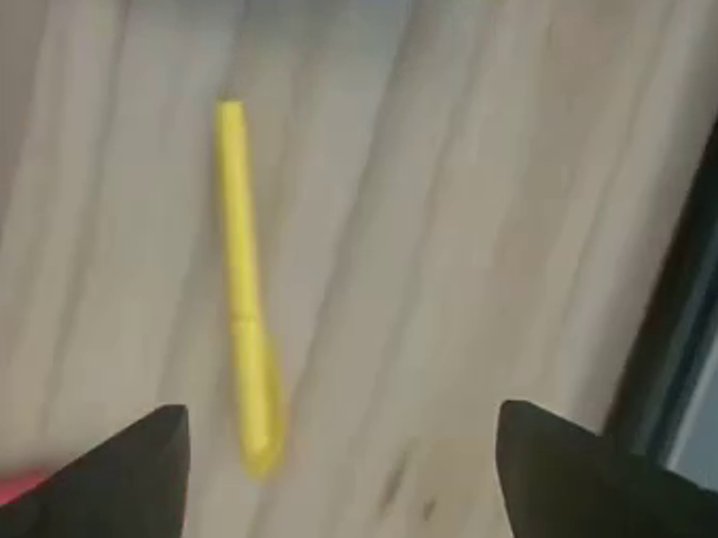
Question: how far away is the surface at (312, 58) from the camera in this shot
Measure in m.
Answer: 0.246

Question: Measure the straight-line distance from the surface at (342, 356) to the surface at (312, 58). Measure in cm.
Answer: 11.0

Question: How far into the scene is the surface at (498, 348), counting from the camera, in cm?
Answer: 28.4

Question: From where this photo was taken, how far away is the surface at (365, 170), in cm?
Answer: 25.7

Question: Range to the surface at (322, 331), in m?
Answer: 0.262

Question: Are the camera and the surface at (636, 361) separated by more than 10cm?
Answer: Yes.

